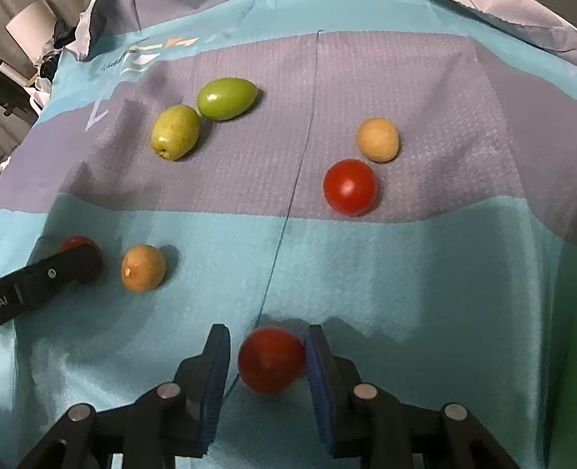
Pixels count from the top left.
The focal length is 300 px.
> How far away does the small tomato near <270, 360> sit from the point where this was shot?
106mm
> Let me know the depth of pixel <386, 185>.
161mm
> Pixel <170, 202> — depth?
191mm
